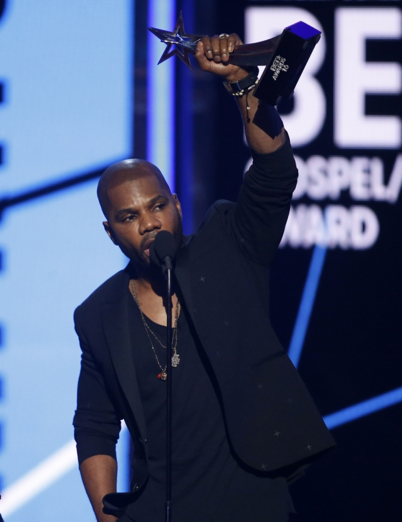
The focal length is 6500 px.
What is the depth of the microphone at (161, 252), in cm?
1429.7
